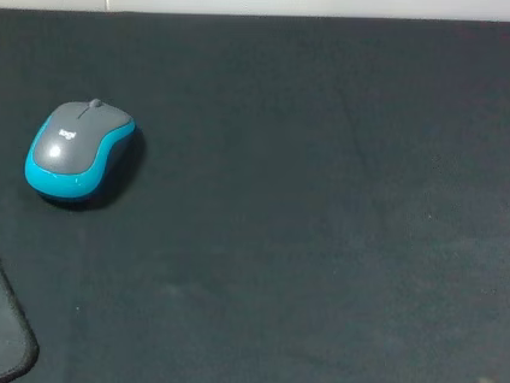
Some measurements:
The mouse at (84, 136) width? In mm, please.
56 mm
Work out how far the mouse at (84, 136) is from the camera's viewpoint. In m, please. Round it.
0.49 m
